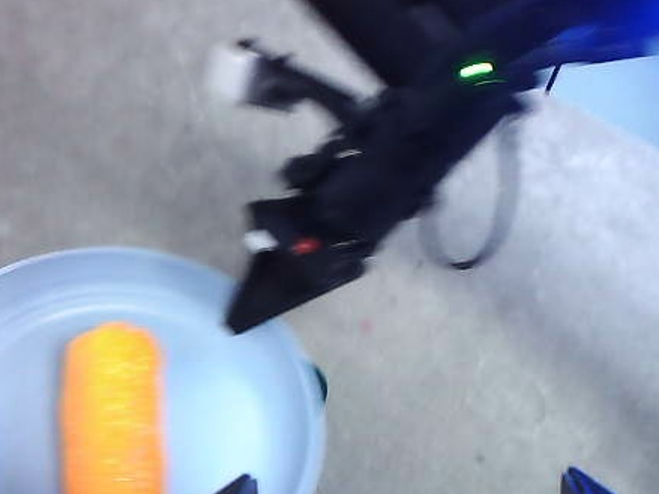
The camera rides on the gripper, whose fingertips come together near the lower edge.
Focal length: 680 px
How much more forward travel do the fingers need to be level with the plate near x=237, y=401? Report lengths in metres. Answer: 0.236 m
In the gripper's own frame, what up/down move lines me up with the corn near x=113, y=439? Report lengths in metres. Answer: Down: 0.088 m
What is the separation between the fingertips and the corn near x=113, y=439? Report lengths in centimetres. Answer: 23.7 cm
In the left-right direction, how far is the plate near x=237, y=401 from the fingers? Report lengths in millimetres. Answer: Left: 98 mm
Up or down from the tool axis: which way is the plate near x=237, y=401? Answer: Down
